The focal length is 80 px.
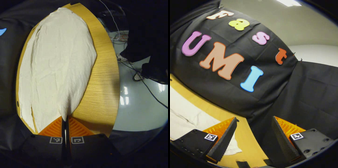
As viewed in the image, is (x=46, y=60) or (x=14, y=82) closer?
(x=46, y=60)

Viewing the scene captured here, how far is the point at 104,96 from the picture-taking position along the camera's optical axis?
11.7cm

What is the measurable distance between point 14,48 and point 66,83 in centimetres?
72.6

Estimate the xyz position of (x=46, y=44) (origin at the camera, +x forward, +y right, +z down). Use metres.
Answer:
(0.199, -0.120, -0.159)

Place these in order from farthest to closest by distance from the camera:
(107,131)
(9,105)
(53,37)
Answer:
(9,105) → (53,37) → (107,131)

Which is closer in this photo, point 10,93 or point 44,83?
point 44,83

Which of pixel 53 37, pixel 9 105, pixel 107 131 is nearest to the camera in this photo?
pixel 107 131

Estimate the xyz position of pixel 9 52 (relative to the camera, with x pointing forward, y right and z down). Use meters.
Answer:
(0.339, -0.610, -0.325)

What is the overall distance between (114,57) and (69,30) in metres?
0.149

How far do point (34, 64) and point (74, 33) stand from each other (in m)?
0.196

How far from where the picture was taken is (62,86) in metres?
0.144

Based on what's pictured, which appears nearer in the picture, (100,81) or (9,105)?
(100,81)

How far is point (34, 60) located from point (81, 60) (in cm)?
21.8

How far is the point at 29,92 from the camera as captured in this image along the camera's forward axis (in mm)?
235

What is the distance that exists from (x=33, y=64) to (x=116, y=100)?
0.290 meters

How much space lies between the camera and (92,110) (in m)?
0.125

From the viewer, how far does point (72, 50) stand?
139mm

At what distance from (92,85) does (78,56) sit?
2.51 inches

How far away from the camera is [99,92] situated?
0.121 metres

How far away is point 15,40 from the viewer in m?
0.368

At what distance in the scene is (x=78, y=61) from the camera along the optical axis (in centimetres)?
13.0

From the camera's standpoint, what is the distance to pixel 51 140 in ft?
0.165

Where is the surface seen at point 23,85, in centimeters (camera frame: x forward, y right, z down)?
(27.5, -28.6, 0.5)
